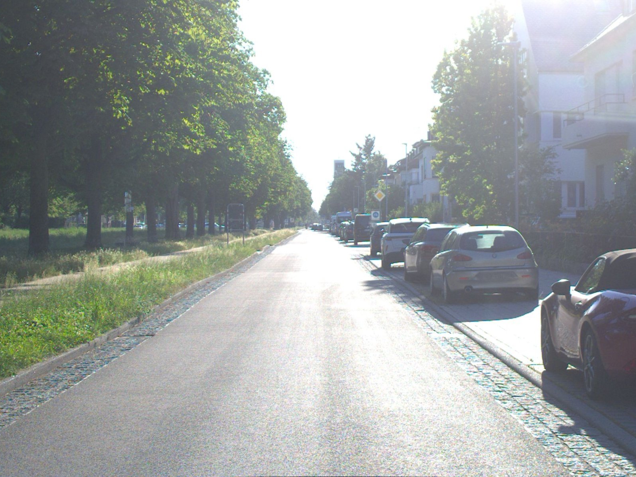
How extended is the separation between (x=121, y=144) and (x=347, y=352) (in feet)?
122

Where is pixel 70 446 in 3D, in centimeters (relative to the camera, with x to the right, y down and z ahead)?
(-169, 142, 936)

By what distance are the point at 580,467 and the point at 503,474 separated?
1.98ft

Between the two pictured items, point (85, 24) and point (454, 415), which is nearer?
point (454, 415)

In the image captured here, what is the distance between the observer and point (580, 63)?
56610 mm

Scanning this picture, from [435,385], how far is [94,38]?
1943cm

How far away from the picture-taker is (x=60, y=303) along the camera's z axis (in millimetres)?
19455

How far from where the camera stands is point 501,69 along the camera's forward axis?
55.5 metres

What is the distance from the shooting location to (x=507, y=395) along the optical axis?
1206 cm

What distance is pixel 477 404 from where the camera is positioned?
1137cm

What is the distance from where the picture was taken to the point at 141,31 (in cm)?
2939

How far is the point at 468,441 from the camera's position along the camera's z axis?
944cm

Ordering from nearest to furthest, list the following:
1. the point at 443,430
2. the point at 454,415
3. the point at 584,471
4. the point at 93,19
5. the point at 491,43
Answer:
the point at 584,471
the point at 443,430
the point at 454,415
the point at 93,19
the point at 491,43

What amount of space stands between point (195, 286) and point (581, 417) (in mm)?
18675

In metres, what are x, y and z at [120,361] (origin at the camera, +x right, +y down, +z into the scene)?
(-2.25, 1.38, 15.50)

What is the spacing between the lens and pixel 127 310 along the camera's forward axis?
20.5m

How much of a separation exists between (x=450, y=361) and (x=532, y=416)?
4380 millimetres

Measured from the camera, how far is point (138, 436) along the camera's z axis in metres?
9.78

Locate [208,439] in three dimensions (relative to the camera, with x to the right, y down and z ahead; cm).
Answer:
(-77, 140, 954)

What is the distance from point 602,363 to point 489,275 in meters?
13.0

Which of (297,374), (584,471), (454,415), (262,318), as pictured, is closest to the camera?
(584,471)

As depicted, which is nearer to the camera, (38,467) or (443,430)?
(38,467)

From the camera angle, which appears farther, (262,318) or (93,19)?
(93,19)
